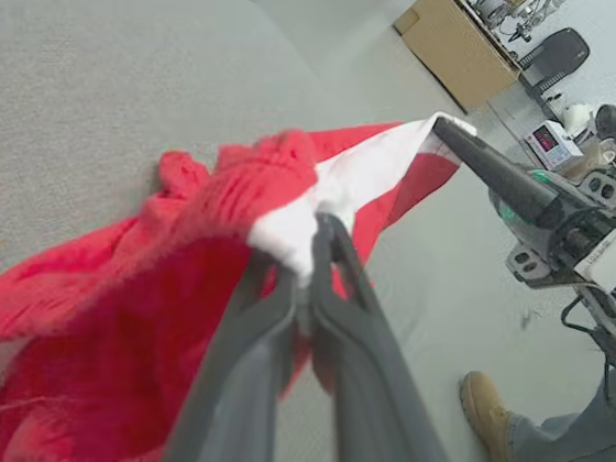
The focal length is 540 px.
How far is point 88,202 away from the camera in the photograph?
342 millimetres

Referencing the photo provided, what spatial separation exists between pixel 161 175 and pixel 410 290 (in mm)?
325

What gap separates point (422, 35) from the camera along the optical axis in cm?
259.6

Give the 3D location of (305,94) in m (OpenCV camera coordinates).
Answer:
(-0.003, -0.176, 0.681)

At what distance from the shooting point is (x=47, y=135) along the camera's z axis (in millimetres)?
346

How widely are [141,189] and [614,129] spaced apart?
305 mm

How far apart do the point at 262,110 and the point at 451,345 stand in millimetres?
963

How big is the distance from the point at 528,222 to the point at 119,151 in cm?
27.8

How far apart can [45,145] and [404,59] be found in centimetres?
247.8

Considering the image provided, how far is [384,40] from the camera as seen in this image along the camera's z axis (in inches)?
101.12

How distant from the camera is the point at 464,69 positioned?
8.524 feet

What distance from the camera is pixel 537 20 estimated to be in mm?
3661

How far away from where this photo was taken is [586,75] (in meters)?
3.848

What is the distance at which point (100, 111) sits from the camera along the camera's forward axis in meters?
0.391

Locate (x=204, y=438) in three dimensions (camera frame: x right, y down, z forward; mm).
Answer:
(-12, 23, 61)

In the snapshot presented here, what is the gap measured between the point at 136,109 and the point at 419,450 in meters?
0.409

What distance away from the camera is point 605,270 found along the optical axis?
29.0cm

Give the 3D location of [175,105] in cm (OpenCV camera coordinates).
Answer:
(-11.6, -11.1, 46.2)
